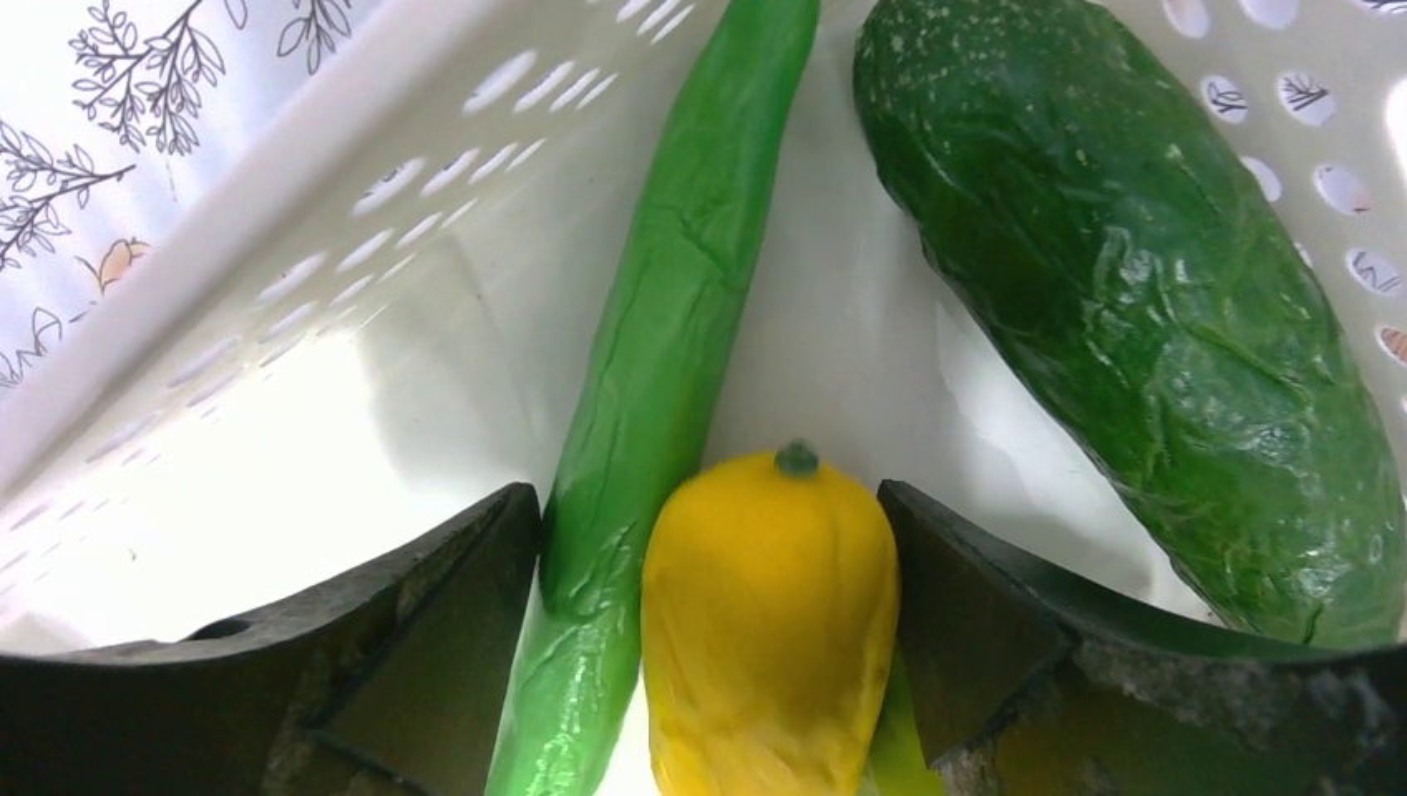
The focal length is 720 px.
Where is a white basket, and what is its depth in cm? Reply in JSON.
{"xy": [314, 380], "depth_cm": 15.1}
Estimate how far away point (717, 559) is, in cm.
10.9
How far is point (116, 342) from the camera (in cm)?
6.2
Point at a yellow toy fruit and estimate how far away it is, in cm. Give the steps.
Pixel: (769, 597)
Edge pixels: (642, 618), (896, 618)
Span in pixels = 896 - 642 = 254 px
Actual span: about 4.1 cm
Depth = focal length * actual span / span in pixels = 720 * 4.1 / 254 = 11.6 cm
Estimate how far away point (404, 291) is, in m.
0.142
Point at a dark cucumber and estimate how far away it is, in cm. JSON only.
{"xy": [1110, 249], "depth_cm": 9.9}
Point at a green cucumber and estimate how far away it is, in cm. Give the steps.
Pixel: (661, 347)
Edge pixels: (586, 379), (710, 414)
Span in pixels = sqrt((710 - 586)^2 + (414 - 379)^2) = 129 px
Actual span: about 2.2 cm
Depth = focal length * actual span / span in pixels = 720 * 2.2 / 129 = 12.3 cm
